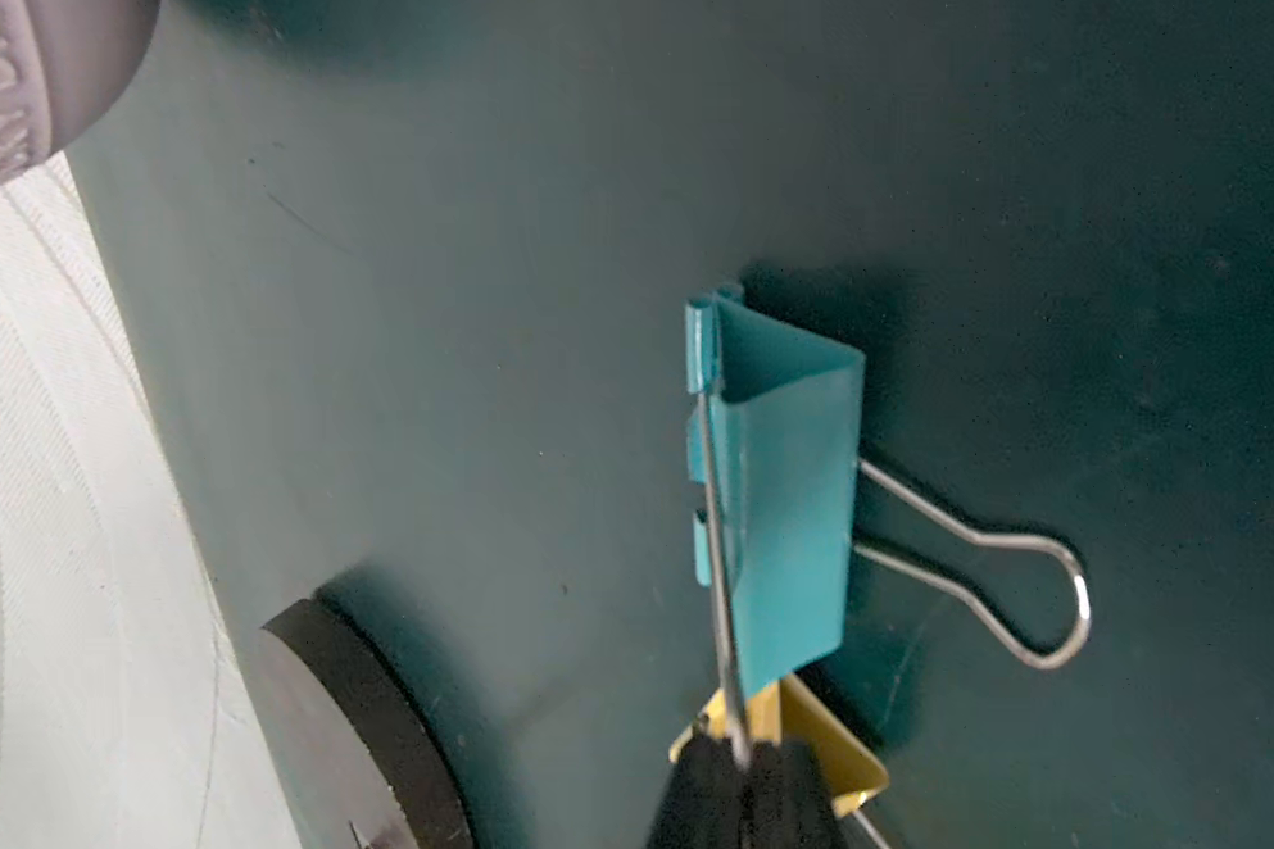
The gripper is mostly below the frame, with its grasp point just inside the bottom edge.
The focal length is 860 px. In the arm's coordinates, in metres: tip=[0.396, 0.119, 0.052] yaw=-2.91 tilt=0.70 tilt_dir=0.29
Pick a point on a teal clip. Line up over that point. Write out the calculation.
Teal clip: pixel (784, 505)
Spot straight below the gripper: (913, 572)
Gap right in the image ≈ -0.012 m
Gap up in the image ≈ 0.013 m
Image right, in the arm's axes = (cos(yaw), sin(yaw)) = (cos(-2.91), sin(-2.91)) = (-0.973, -0.230)
Image up, in the arm's axes = (-sin(yaw), cos(yaw)) = (0.230, -0.973)
Move = gap right × image right + gap up × image up = -0.012 × (-0.973, -0.230) + 0.013 × (0.230, -0.973) = (0.015, -0.010) m
Goal = tip + move = (0.396, 0.119) + (0.015, -0.010) = (0.411, 0.109) m
Length of the move = √(0.015² + (-0.010)²) = 0.018 m
Lined up to begin with (within 0.02 m)? 0.018 < 0.02, so yes
